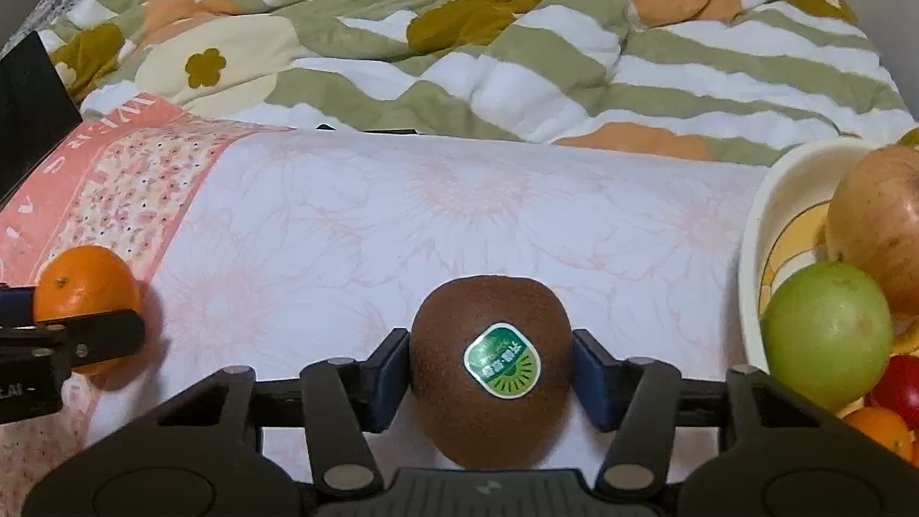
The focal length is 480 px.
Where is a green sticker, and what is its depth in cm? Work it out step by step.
Location: (503, 362)
Edge pixels: (479, 336), (531, 389)
Size in the image = √((531 - 479)² + (389 - 336)²) = 74 px
Actual size ≈ 2.1 cm
Distance from the camera = focal length · actual size / size in the image = 480 · 2.1 / 74 = 13.6 cm
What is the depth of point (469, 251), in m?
0.20
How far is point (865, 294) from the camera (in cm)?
11.7
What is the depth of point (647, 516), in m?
0.05
